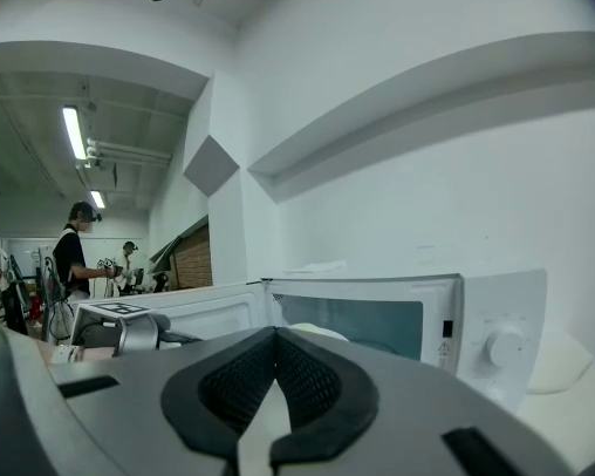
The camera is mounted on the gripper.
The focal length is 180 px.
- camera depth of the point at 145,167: 279.1 centimetres
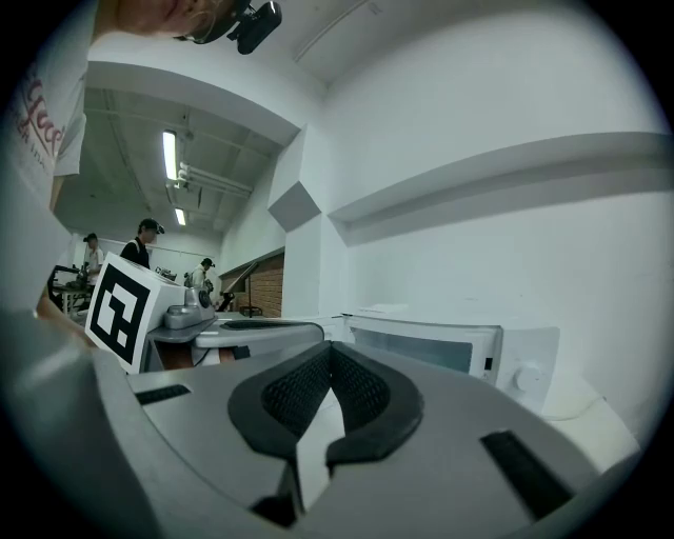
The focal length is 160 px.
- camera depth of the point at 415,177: 51.0 centimetres
